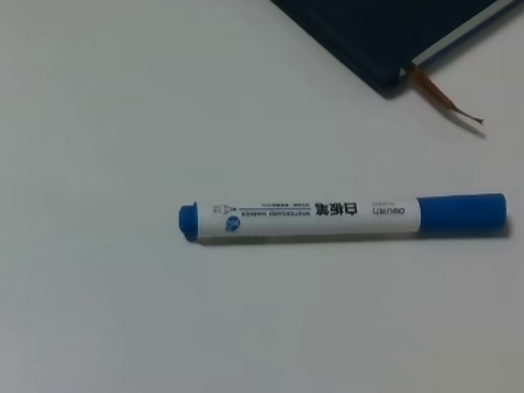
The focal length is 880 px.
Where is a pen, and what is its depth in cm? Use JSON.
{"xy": [457, 213], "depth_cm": 38.6}
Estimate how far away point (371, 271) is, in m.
0.38
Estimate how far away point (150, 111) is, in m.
0.43
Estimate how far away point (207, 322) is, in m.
0.37
